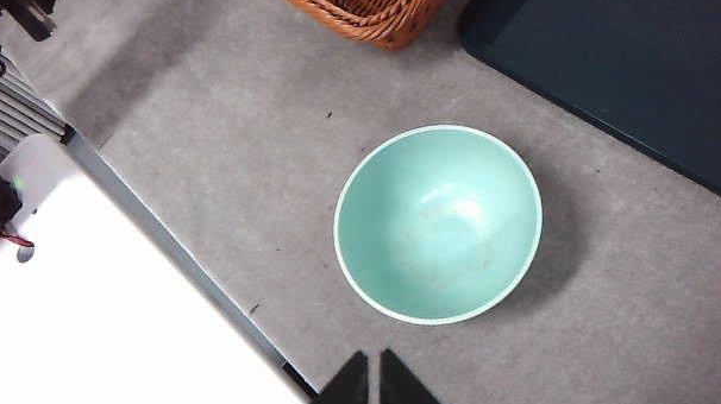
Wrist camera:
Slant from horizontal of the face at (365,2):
1°
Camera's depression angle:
61°
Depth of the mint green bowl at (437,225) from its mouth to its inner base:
5 centimeters
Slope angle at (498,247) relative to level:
41°
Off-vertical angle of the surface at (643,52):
89°
